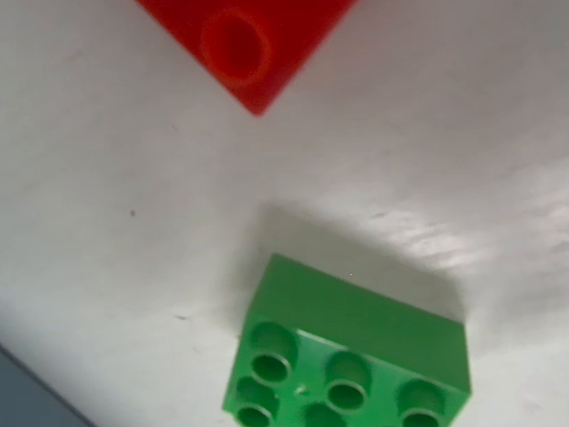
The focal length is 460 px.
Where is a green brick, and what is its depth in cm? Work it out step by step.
Position in the image: (349, 368)
Opposite edges: (242, 334), (455, 414)
Apparent size = sqrt((455 - 242)^2 + (414 - 334)^2) = 228 px
Actual size: about 4.6 cm
Distance from the camera = focal length * actual size / apparent size = 460 * 4.6 / 228 = 9.3 cm
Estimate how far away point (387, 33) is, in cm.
8.0
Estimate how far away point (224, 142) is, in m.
0.095
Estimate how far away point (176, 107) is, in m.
0.093
